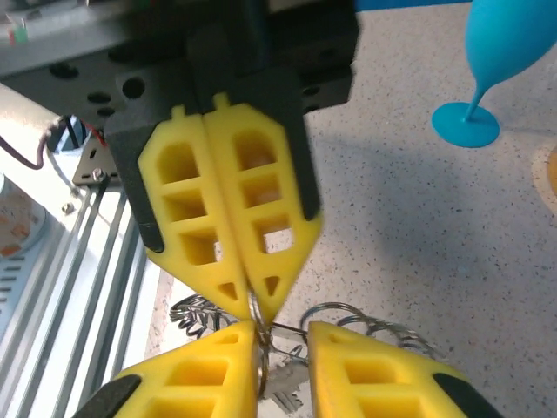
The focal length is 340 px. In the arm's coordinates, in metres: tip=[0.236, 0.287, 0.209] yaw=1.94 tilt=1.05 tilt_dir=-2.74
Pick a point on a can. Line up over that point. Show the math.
Can: at (22, 215)
Where the gripper would land: (298, 402)
Offset right in the picture ≈ -0.269 m
Offset up in the picture ≈ 0.161 m
Picture right, in the arm's axes = (cos(yaw), sin(yaw)) = (cos(1.94), sin(1.94)) = (-0.361, 0.933)
Picture up, in the arm's axes = (-sin(yaw), cos(yaw)) = (-0.933, -0.361)
Move = offset right × picture right + offset up × picture up = -0.269 × (-0.361, 0.933) + 0.161 × (-0.933, -0.361) = (-0.053, -0.309) m
Goal = tip + move = (0.236, 0.287) + (-0.053, -0.309) = (0.183, -0.022) m
Distance to move = √((-0.053)² + (-0.309)²) = 0.314 m
Lined up already (within 0.02 m)? 0.314 ≥ 0.02, so no
